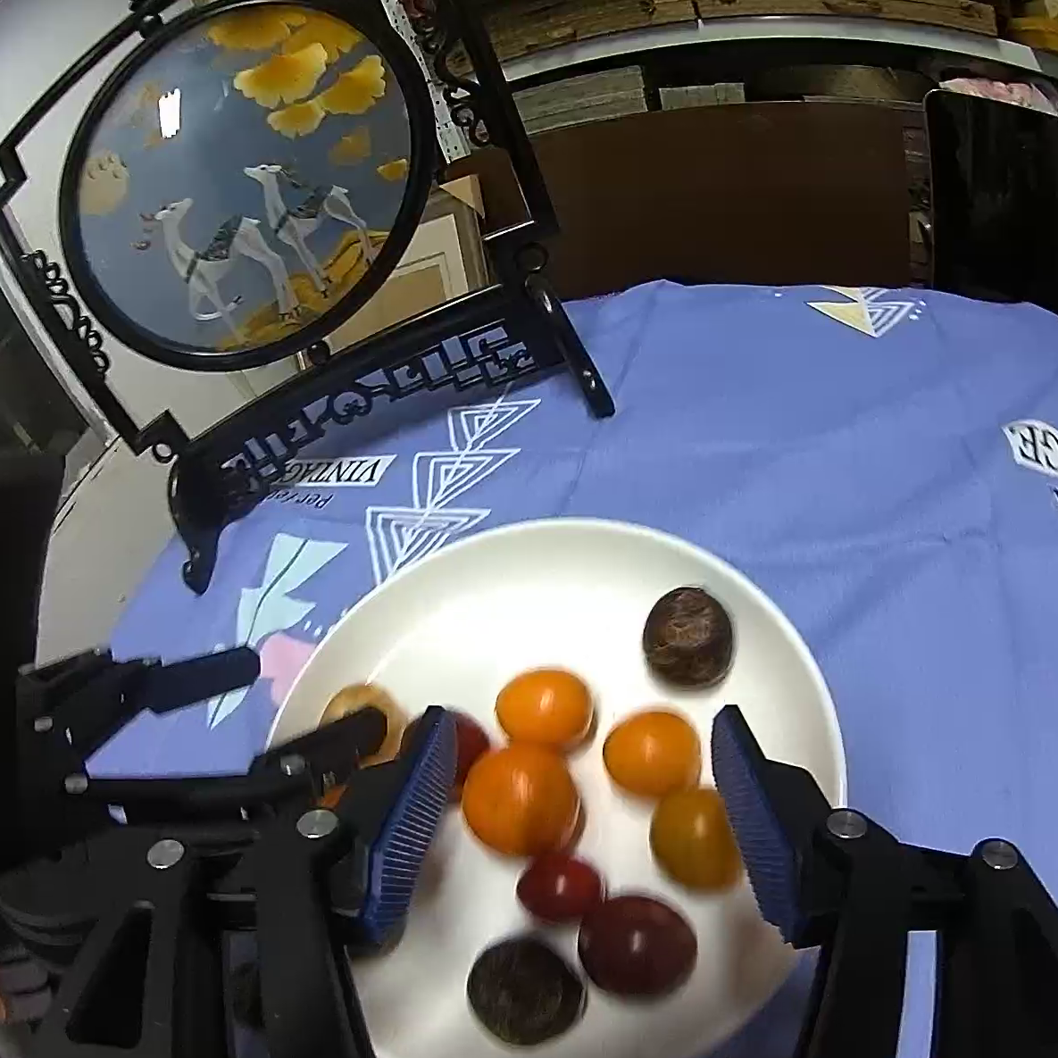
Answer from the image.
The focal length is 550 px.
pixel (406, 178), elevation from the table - 19.7 cm
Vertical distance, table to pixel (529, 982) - 3.2 cm
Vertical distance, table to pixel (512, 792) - 4.1 cm
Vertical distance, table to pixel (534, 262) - 9.7 cm
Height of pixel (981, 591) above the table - 0.0 cm
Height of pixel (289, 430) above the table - 5.7 cm
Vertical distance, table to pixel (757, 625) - 2.7 cm
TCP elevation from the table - 9.8 cm
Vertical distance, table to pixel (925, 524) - 0.0 cm
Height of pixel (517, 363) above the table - 2.2 cm
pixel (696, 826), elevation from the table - 3.7 cm
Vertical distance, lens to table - 21.7 cm
